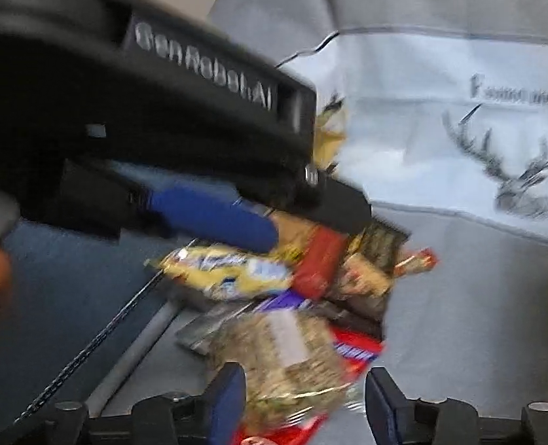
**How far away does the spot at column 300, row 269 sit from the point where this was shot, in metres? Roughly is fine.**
0.35 metres

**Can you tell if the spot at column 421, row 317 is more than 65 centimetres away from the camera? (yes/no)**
no

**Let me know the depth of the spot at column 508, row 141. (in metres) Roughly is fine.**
0.56 metres

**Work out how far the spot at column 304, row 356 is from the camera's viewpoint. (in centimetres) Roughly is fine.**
27 centimetres

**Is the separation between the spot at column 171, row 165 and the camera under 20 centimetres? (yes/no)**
yes

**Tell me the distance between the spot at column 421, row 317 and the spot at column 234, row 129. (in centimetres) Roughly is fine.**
28 centimetres

